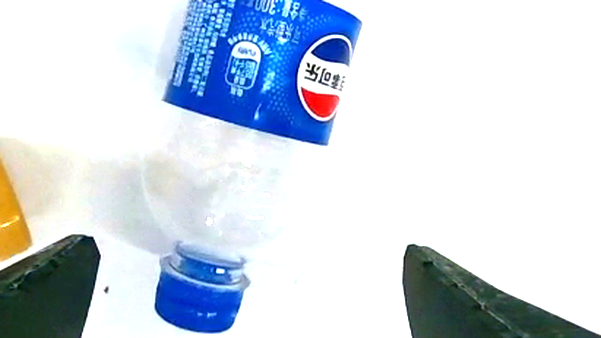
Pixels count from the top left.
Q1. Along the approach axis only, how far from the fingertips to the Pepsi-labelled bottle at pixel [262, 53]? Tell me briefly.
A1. That'd be 51 mm.

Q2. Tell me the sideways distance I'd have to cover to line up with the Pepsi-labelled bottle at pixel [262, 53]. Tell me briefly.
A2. 4 mm to the right to line up with the Pepsi-labelled bottle at pixel [262, 53].

